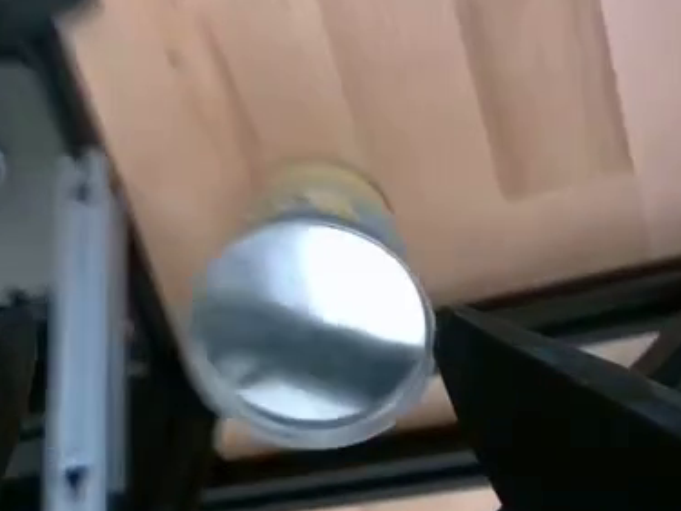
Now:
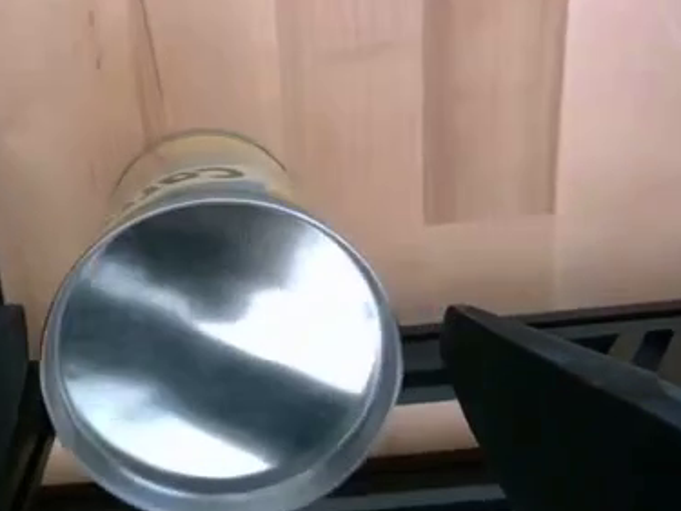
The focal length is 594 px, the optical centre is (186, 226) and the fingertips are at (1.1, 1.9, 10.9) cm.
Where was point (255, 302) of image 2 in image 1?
[325, 295]
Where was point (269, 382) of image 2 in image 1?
[346, 352]
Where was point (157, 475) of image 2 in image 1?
[275, 417]
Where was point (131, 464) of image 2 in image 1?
[258, 410]
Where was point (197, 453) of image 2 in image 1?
[301, 403]
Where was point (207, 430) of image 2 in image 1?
[306, 387]
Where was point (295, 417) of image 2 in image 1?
[367, 376]
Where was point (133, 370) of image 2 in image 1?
[250, 348]
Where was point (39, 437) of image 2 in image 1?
[213, 421]
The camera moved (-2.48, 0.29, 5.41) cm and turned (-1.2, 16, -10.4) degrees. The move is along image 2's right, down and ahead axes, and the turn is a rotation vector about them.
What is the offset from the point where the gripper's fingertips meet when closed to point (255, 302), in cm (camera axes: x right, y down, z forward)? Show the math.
Same point in image 1: (325, 295)
Lens distortion: small
Corrected for the turn = (325, 295) rotated by (1.2, -16, 10.4) degrees = (144, 289)
Disparity in x = 144 - 255 = -111 px
Pixels from centre = 144 - 186 = -42 px
Depth = (focal length * move right - pixels from centre * move ahead) / disparity = (594 * (-2.48) - (-42) * 5.41) / (-111) = (-1473.12 - (-227.22)) / (-111) = -1245.9 / (-111) = 11.2 cm
Right of the camera = (x - centre x) * depth / focal length = (255 - 186) * 11.2 / 594 = 1.3 cm
Down from the camera = (y - centre y) * depth / focal length = (302 - 226) * 11.2 / 594 = 1.4 cm
Offset = (right, down, depth) - fingertips = (1.3, 1.4, 11.2) - (1.1, 1.9, 10.9) = (0.2, -0.5, 0.3) cm
Between the fingers? yes
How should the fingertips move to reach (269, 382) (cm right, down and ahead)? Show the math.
Same point in image 1: (346, 352)
Lens distortion: small
Corrected for the turn = (346, 352) rotated by (1.2, -16, 10.4) degrees = (154, 347)
Disparity in x = 154 - 269 = -115 px
Pixels from centre = 154 - 186 = -32 px
Depth = (focal length * move right - pixels from centre * move ahead) / disparity = (594 * (-2.48) - (-32) * 5.41) / (-115) = (-1473.12 - (-173.12)) / (-115) = -1300 / (-115) = 11.3 cm
Right of the camera = (x - centre x) * depth / focal length = (269 - 186) * 11.3 / 594 = 1.6 cm
Down from the camera = (y - centre y) * depth / focal length = (382 - 226) * 11.3 / 594 = 3.0 cm
Offset = (right, down, depth) - fingertips = (1.6, 3.0, 11.3) - (1.1, 1.9, 10.9) = (0.5, 1.1, 0.4) cm
Between the fingers? maybe
